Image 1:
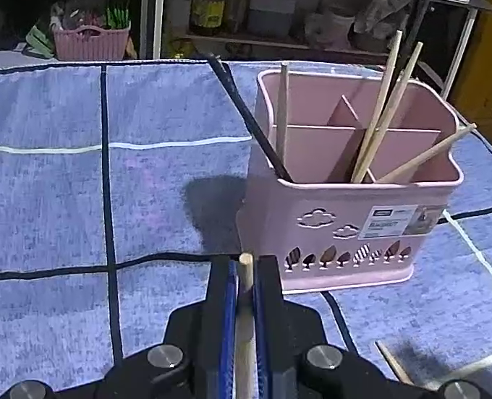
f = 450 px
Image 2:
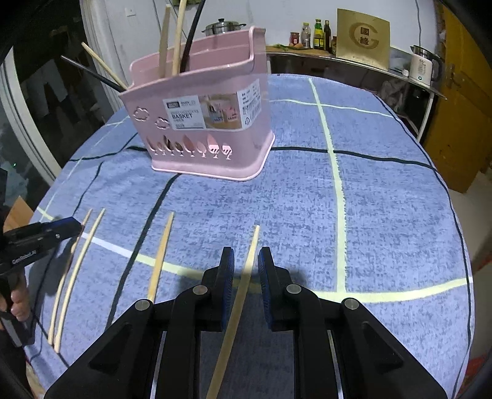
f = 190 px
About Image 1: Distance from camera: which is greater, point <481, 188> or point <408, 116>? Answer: point <481, 188>
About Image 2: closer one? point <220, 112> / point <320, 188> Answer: point <220, 112>
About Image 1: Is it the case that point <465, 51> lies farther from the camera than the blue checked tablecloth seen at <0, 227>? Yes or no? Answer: Yes.
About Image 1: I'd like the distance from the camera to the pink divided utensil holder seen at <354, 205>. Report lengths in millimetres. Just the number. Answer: 291
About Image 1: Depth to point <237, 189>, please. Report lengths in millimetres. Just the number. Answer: 421
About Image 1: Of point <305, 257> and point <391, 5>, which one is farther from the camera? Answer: point <391, 5>
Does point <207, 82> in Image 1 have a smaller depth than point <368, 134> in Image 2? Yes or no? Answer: No.
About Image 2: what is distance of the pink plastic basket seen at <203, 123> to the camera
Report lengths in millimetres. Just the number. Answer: 148
